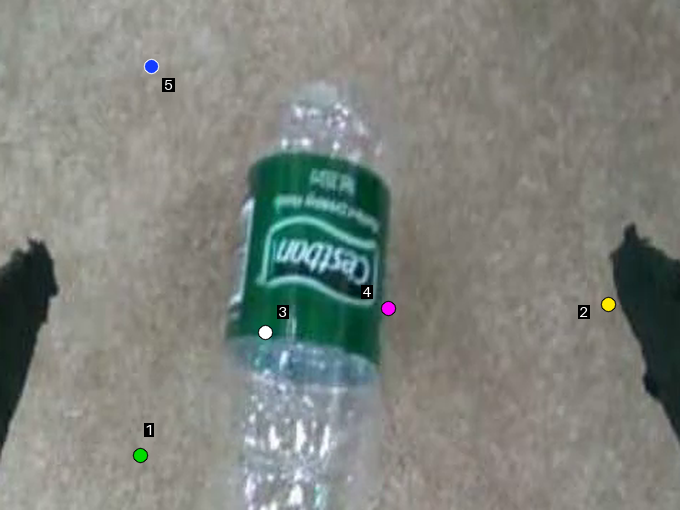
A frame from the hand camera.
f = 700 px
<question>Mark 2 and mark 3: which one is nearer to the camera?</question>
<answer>mark 3</answer>
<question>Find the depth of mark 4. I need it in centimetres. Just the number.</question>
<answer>31.6</answer>
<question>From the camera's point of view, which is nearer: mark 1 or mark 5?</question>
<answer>mark 1</answer>
